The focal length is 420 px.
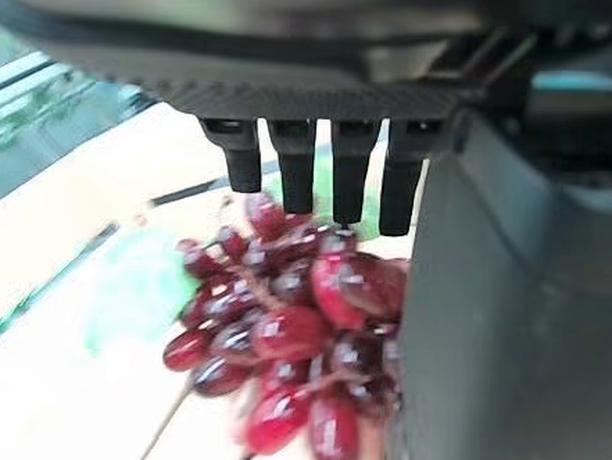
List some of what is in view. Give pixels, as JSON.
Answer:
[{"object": "green leaf", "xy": [135, 302]}, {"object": "red grapes", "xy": [289, 342]}]

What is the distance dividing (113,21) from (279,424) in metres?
0.131

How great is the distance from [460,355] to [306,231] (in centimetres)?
12.6

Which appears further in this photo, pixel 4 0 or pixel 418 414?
pixel 418 414

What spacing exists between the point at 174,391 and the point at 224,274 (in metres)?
0.064

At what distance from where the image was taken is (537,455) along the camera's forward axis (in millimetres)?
59

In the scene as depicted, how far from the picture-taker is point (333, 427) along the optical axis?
0.134m

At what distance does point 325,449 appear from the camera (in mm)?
134

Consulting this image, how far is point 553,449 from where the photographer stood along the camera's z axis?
5.8 centimetres

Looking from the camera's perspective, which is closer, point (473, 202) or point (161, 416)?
point (473, 202)

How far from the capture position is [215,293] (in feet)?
0.635

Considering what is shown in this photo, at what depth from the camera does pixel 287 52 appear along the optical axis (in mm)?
52

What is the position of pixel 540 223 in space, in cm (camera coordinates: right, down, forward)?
(2.6, -0.1, 4.6)

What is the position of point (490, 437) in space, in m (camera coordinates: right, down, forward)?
(0.027, 0.030, 0.059)

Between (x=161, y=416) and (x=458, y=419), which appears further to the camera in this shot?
(x=161, y=416)

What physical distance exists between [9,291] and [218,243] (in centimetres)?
18.1

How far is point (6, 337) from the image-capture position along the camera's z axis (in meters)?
0.276

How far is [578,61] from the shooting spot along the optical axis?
1.97 inches
